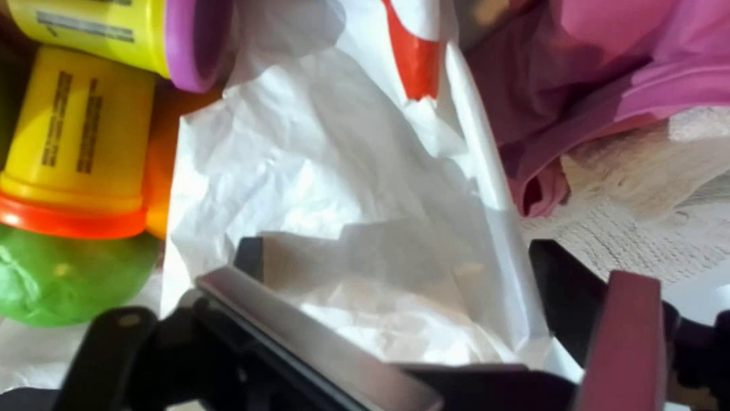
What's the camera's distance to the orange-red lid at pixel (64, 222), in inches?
Maybe 6.0 inches.
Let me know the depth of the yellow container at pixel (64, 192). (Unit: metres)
Its depth is about 0.153 metres.
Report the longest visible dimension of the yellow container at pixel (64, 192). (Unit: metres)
I'd guess 0.056 metres.
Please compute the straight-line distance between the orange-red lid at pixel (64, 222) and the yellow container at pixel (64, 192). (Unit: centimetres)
Estimated: 0.9 centimetres.
